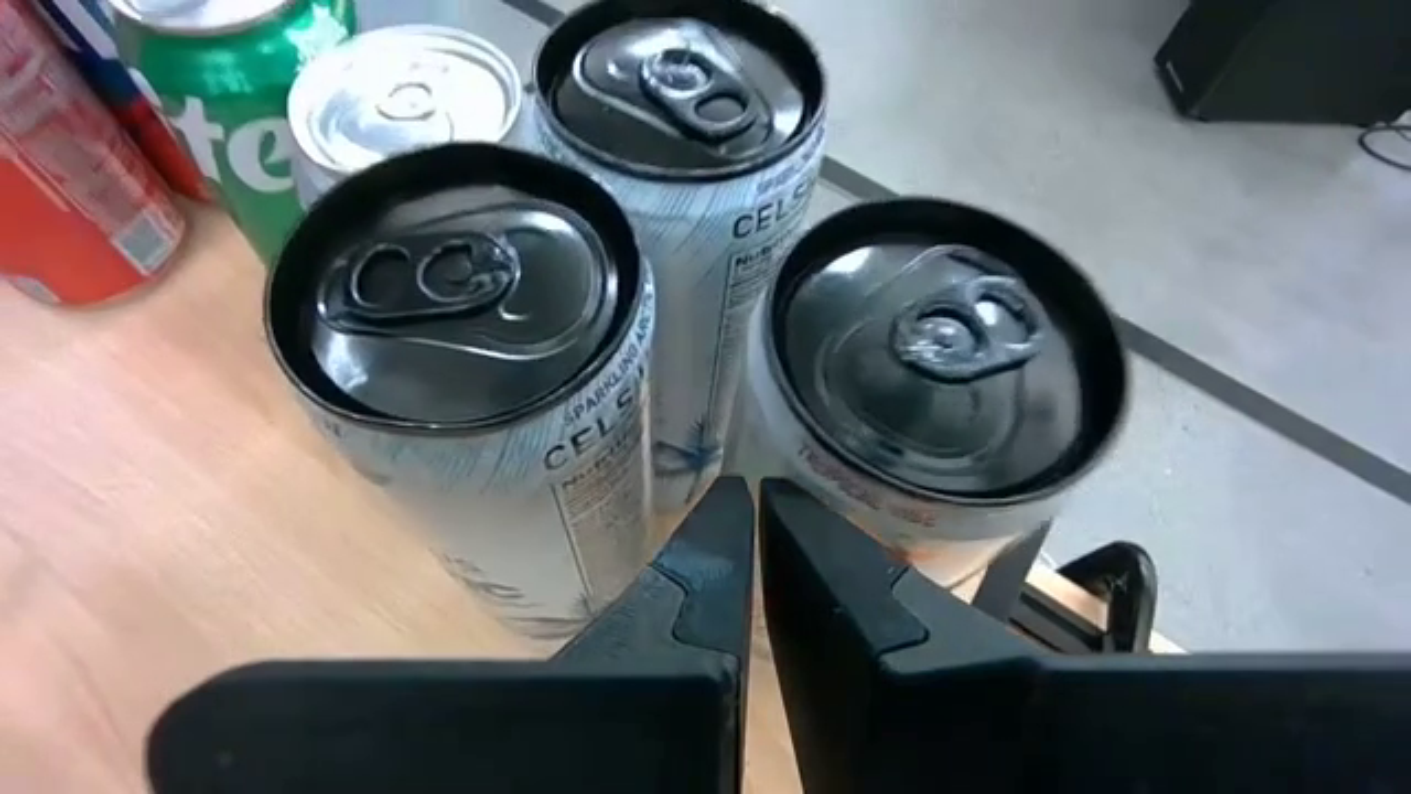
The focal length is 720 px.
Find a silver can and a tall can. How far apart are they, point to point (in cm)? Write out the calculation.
Silver can: pixel (408, 89), depth ≈ 17.2 cm
Tall can: pixel (464, 305), depth ≈ 10.1 cm
Gap across the image ≈ 7.1 cm
Depth gap = 17.2 − 10.1 = 7.1 cm
Total distance = √(gap across the image² + depth gap²) = √(7.1² + 7.1²) = 10.0 cm
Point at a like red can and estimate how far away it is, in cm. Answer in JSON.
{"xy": [95, 223], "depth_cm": 25.0}
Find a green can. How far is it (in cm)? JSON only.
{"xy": [217, 51], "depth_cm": 18.5}
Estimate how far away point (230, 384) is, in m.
0.264
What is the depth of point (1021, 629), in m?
0.376
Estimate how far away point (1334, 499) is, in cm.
135.0
